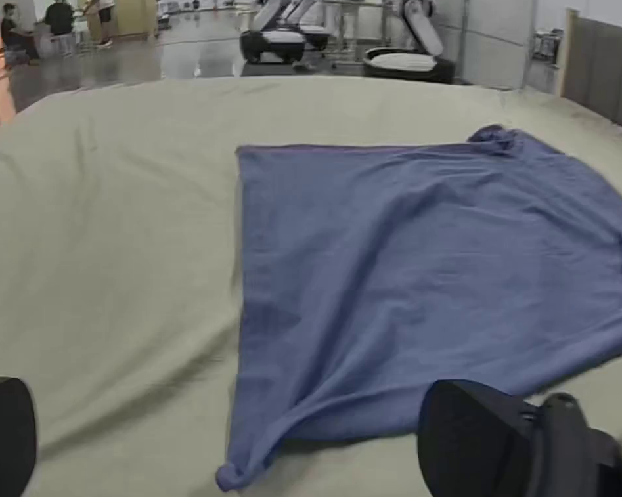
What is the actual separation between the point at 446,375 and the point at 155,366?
0.205 metres

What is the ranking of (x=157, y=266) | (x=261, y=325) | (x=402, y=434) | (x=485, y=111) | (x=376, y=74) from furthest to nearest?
(x=376, y=74), (x=485, y=111), (x=157, y=266), (x=261, y=325), (x=402, y=434)

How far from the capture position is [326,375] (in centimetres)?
24.8

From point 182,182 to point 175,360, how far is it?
28.2 centimetres

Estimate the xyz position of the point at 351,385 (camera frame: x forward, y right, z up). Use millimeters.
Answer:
(240, 29, -91)

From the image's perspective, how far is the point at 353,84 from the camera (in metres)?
1.025

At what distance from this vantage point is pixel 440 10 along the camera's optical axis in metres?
3.436

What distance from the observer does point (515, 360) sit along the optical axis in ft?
0.857

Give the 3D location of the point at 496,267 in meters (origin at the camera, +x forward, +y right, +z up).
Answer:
(0.360, 0.191, -0.023)

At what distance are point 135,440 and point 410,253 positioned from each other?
11.51 inches

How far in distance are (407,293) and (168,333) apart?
200 mm

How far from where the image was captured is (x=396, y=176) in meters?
0.516

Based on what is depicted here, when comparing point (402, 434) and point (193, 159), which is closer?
point (402, 434)

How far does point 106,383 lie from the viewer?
0.220 m

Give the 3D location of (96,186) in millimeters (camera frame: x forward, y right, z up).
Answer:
(440, -287, 80)

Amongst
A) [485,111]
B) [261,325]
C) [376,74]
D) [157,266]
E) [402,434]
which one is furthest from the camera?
[376,74]

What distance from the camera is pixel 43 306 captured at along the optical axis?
0.264m

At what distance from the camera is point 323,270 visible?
33.8 centimetres

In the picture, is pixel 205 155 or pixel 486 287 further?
pixel 205 155

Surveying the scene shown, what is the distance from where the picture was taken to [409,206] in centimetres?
43.6

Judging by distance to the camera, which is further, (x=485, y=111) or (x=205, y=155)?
(x=485, y=111)

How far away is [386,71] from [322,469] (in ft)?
9.341

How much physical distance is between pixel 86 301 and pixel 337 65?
4.164m
